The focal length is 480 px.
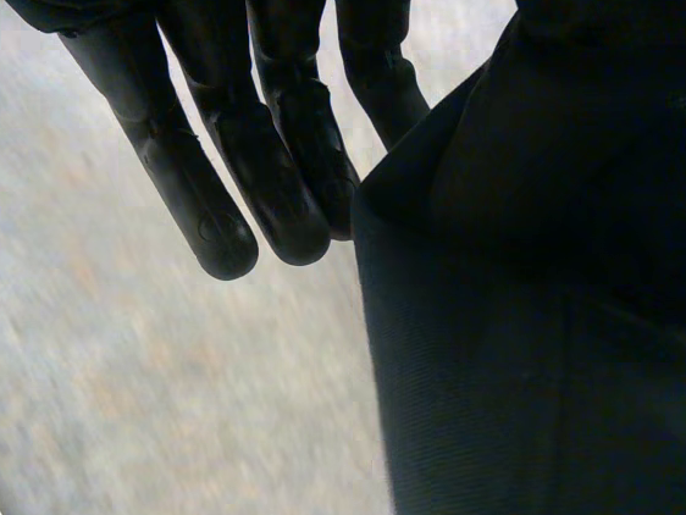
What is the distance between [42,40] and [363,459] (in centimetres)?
79.5

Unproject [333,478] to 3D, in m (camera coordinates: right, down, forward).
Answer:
(-0.014, 0.342, 0.729)

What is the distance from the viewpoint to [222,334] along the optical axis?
2.367 feet

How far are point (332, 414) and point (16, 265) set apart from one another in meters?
0.507

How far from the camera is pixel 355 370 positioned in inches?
29.65

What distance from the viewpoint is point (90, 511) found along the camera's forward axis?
0.665 meters

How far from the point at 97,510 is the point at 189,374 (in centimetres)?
22.3

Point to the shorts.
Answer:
(548,339)

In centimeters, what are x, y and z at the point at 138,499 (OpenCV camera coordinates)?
(-29.2, 34.6, 67.7)

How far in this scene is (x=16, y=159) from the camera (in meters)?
0.699

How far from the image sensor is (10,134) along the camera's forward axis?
0.701 m

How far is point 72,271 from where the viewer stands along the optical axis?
69.6 centimetres

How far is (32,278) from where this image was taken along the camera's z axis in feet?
2.251

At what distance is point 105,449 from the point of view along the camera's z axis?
2.221 feet

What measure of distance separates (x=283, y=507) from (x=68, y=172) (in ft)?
1.936
